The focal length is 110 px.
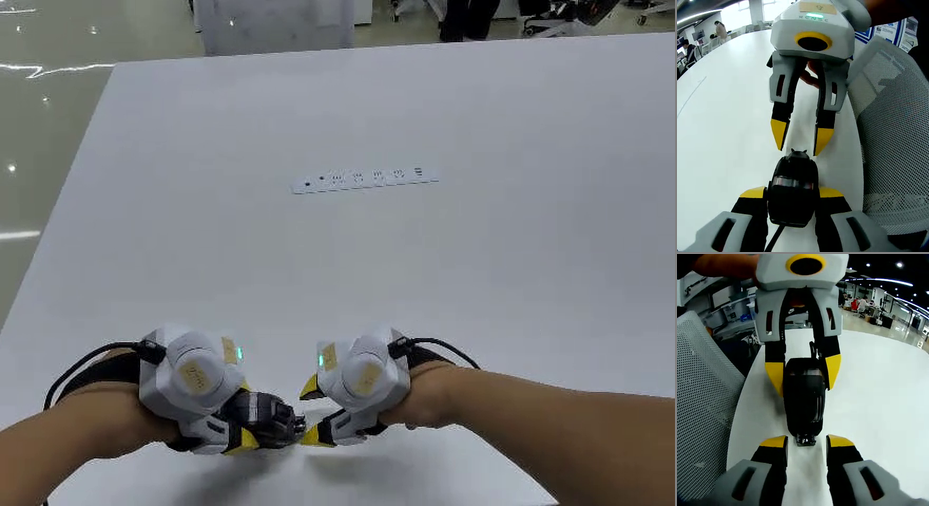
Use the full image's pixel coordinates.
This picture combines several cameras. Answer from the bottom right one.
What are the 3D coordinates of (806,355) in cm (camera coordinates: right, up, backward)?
(0.7, 6.6, -28.7)

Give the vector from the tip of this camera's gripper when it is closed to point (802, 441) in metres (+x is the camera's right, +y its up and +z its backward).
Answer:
(-0.011, -0.011, -0.002)

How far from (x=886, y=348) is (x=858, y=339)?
0.128m

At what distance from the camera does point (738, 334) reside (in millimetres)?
1189

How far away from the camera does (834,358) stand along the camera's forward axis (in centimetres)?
12.8

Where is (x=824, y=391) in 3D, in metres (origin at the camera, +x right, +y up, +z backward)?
(0.023, -0.012, -0.115)

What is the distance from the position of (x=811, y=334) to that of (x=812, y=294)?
297mm

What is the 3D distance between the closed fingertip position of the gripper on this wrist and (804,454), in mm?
35

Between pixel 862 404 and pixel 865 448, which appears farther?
pixel 862 404

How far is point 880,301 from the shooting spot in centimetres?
309.8

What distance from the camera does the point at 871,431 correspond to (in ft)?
0.457

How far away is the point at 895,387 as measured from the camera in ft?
0.667

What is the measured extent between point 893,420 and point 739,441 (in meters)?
0.271

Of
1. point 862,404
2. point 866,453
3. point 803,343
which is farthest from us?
point 803,343

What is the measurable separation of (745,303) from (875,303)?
537.3cm

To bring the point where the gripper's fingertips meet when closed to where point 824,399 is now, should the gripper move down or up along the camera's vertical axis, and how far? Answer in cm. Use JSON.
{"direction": "up", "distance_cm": 4.6}

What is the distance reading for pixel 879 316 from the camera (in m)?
3.119

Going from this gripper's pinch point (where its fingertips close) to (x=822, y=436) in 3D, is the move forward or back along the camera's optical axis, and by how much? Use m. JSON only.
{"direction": "forward", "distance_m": 0.020}

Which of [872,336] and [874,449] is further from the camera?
[872,336]

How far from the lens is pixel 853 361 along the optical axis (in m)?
0.269

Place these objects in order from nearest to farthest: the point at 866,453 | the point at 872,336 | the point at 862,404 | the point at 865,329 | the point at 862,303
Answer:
the point at 866,453 → the point at 862,404 → the point at 872,336 → the point at 865,329 → the point at 862,303

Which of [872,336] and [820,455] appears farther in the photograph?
[872,336]

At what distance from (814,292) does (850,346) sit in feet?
0.893

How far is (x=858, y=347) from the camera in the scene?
32.5 cm

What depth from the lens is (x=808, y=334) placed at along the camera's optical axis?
389 millimetres

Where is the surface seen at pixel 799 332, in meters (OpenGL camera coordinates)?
(-0.014, 0.180, -0.398)

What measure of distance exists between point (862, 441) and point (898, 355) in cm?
39.2
